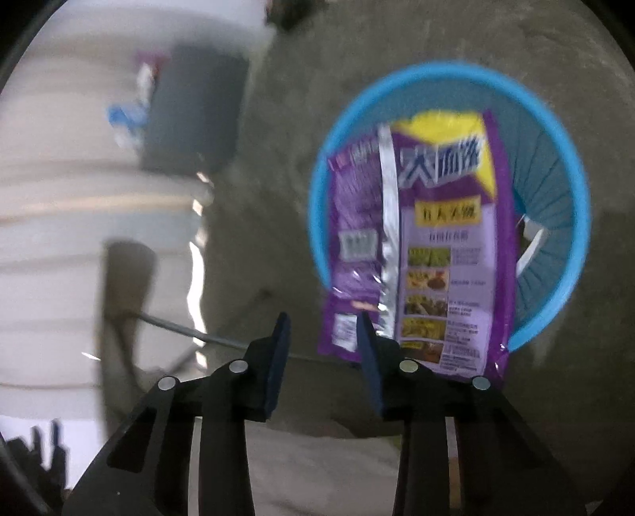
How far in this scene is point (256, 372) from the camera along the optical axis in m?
0.069

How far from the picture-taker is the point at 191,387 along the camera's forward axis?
2.43 inches

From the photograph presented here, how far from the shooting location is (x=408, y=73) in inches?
5.91

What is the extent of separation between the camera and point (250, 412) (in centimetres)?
5.5

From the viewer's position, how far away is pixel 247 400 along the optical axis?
5.7 centimetres

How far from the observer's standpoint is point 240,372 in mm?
67

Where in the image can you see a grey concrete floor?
(417, 35)

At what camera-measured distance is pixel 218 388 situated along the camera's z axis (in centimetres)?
5.9

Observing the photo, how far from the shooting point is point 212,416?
0.049 m
